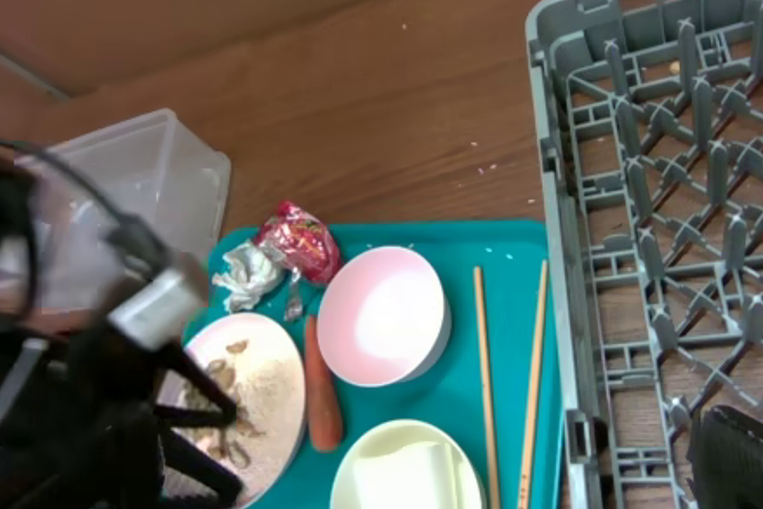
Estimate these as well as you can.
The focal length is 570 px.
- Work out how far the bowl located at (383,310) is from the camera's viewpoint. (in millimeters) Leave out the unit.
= 512
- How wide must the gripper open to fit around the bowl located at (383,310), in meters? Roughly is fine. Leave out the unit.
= 0.11
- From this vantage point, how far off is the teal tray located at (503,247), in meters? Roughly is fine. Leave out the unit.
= 0.50
